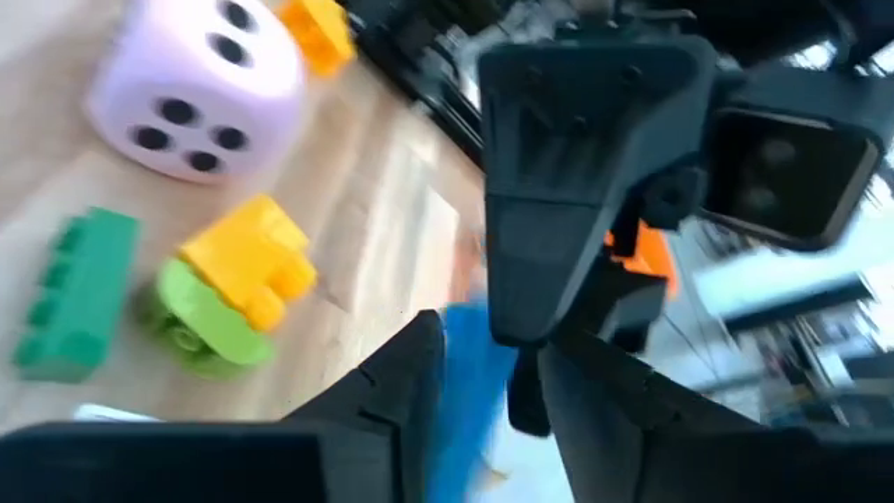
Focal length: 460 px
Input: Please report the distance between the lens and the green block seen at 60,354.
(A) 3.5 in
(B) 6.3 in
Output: B
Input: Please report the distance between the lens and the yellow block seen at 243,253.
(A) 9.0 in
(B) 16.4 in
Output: A
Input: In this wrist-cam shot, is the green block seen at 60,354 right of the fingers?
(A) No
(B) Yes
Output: A
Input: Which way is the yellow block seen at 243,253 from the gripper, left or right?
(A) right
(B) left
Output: B
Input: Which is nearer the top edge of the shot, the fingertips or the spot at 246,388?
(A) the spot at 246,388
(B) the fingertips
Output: B
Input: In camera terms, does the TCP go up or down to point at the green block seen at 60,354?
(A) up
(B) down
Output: B
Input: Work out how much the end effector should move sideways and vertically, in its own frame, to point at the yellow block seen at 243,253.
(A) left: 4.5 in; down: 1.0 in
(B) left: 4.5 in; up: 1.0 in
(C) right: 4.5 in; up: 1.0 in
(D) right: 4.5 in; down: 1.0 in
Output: A
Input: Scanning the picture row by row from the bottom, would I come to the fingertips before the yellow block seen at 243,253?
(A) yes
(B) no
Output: A
